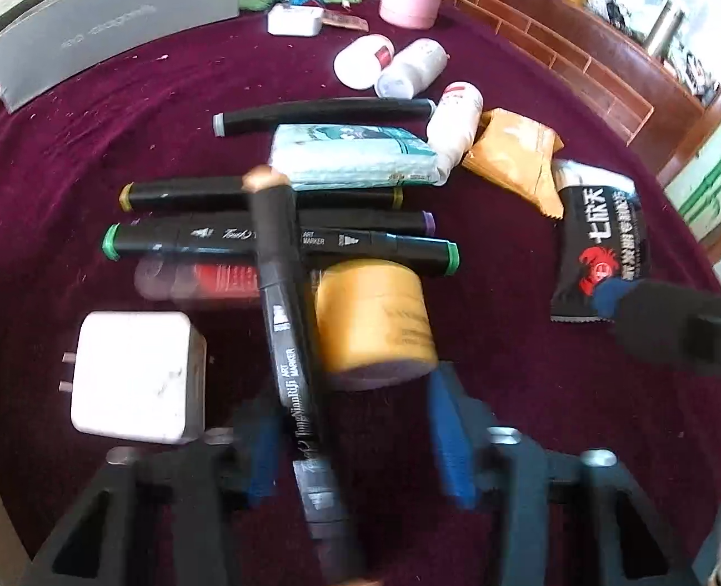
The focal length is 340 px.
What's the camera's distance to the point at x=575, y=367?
0.145 metres
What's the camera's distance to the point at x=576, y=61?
0.579 metres
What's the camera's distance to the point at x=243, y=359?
0.126 metres
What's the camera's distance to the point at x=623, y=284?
0.113 metres
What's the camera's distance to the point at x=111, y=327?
0.099 metres
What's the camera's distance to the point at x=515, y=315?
0.153 metres
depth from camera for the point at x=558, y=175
0.191 metres
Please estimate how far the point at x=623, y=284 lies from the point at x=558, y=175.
0.111 metres
